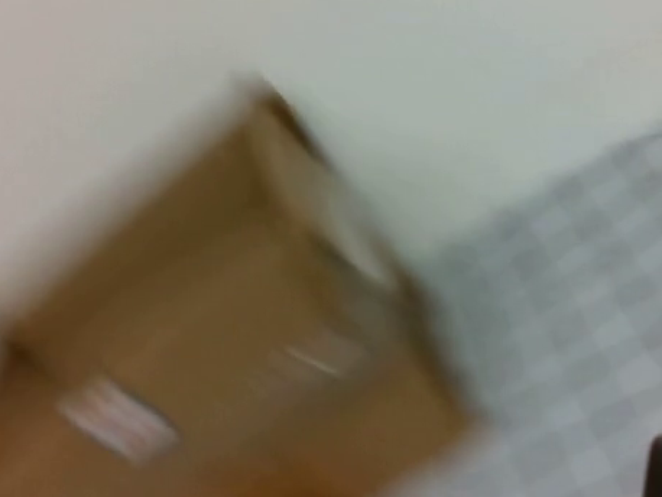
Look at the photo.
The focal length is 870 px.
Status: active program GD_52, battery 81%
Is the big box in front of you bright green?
No, it's brown
Which is at less depth: pixel (600,305) or pixel (42,187)?
pixel (600,305)
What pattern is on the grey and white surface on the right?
A checked pattern
What's the camera depth reading for the blurred box at (218,372)? (Unit: inches)
roughly 17.0 inches
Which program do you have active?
The active program is GD_52.
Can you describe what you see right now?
A motion-blurred view shows a brown box with a pale label, in front of a plain pale surface and a grey and white patterned one.
